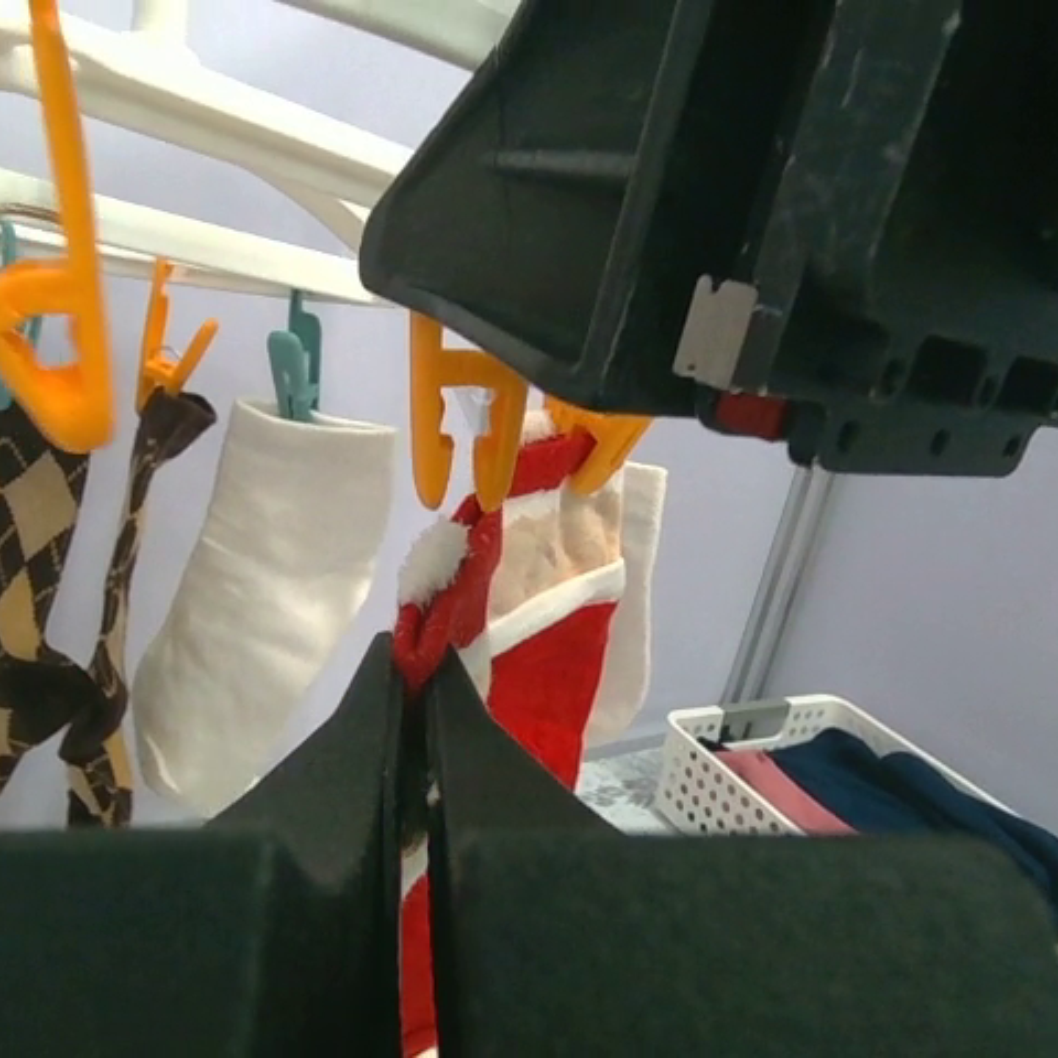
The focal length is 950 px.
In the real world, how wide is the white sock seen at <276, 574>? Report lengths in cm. approx. 8.5 cm
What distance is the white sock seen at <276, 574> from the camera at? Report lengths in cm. approx. 45.9 cm
